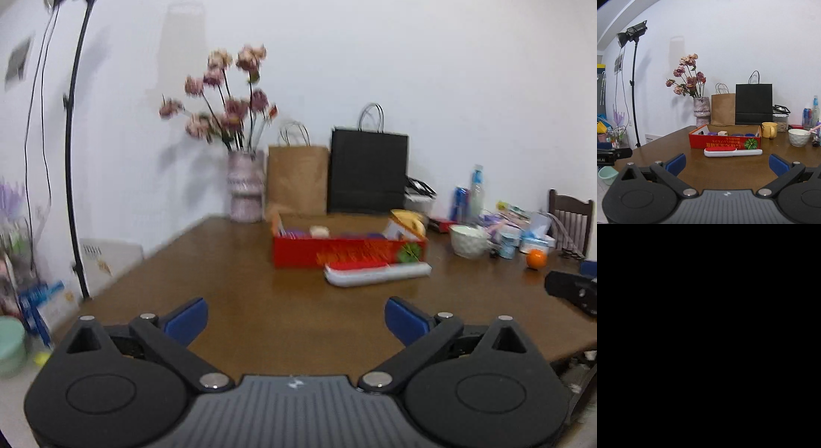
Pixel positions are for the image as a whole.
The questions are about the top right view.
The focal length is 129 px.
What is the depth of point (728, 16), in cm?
83.1
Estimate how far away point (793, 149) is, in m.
0.534
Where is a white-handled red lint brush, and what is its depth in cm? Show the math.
Location: (732, 152)
Opposite edges: (704, 151), (762, 151)
Span in pixels = 762 - 704 = 58 px
Physical span ≈ 23.2 cm
Distance = focal length × physical span / span in pixels = 129 × 23.2 / 58 = 51.6 cm
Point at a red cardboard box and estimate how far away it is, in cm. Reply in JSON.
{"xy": [725, 142], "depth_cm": 54.3}
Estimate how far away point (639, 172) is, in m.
0.063
